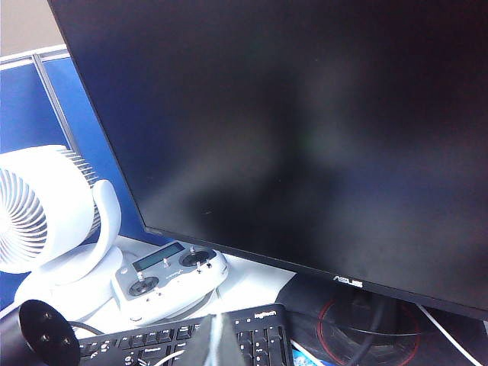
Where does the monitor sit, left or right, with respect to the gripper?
right
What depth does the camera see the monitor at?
28.7cm
